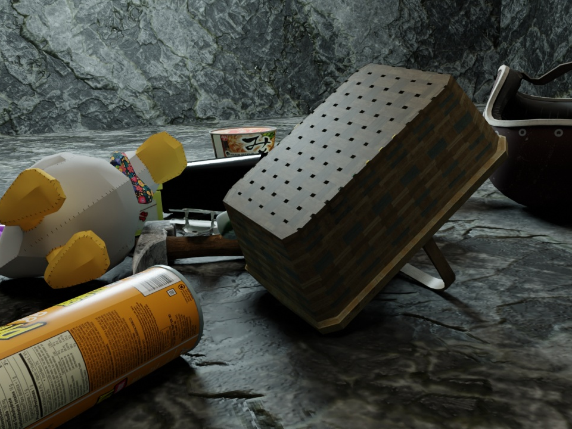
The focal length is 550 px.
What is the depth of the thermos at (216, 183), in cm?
87.6
